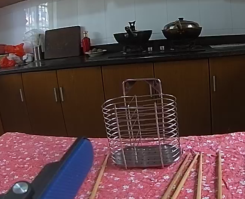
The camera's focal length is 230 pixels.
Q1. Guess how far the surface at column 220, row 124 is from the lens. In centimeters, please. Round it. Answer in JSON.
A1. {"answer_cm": 150}

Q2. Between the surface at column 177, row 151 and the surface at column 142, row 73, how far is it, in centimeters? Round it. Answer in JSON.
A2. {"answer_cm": 111}

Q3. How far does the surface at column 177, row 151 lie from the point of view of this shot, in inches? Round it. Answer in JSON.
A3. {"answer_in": 18}

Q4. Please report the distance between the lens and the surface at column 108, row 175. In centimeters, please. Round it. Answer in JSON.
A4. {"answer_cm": 44}

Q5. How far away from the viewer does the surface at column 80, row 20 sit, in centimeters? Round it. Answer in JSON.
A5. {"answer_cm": 213}

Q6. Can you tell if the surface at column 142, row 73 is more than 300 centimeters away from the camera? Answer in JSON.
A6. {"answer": false}

